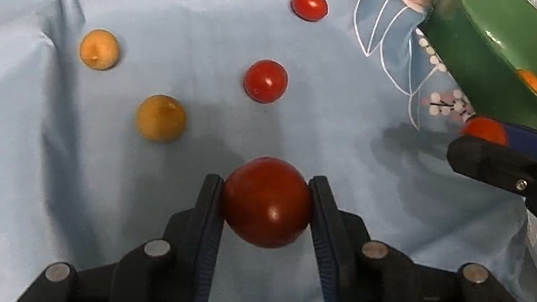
[request] The red tomato at (267,199) and the green bowl at (487,50): distance? Use a full sentence.
[reply] The 3D distance between the red tomato at (267,199) and the green bowl at (487,50) comes to 205 millimetres.
[request] For a two-finger grasp, how wide is the red tomato at (267,199)? Use a full sentence.
[reply] The red tomato at (267,199) is approximately 29 millimetres in width.
[request] If I'm looking through this camera, how far away is the green bowl at (487,50)? Use a full sentence.
[reply] From the lens, the green bowl at (487,50) is about 209 millimetres away.
[request] What is the depth value of the red tomato at (267,199)? Use a full sentence.
[reply] Measured from the camera, the red tomato at (267,199) is 102 millimetres away.
